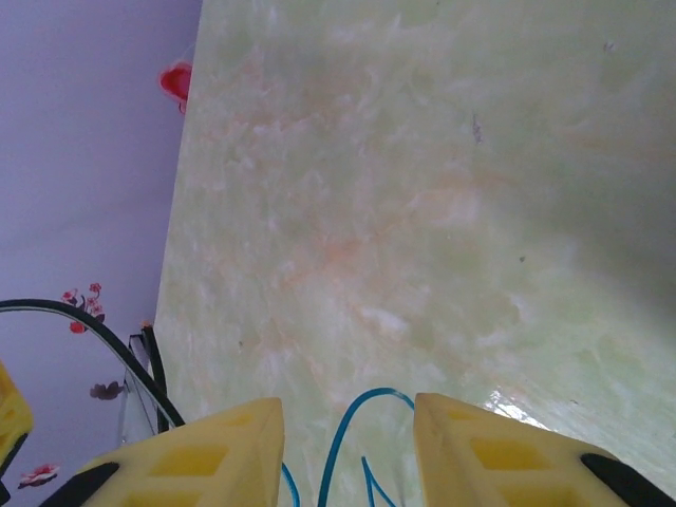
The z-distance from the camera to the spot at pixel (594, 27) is 0.120 m.
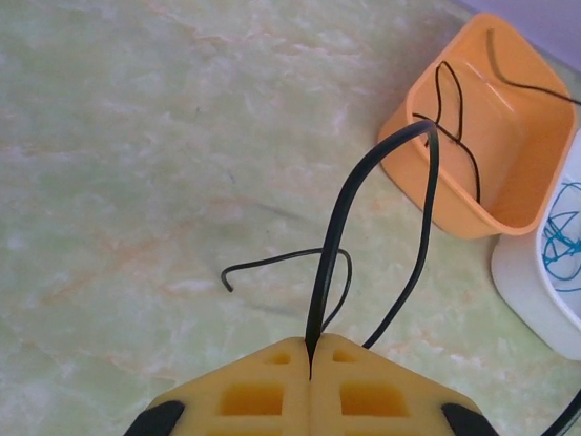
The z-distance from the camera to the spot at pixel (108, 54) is 0.314 m.
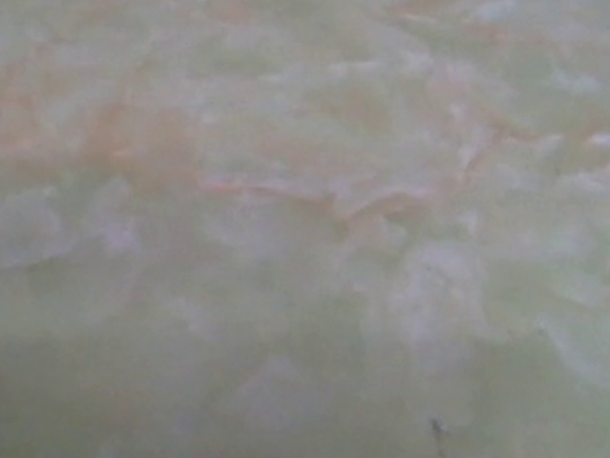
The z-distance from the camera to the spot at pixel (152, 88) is 0.269 m.
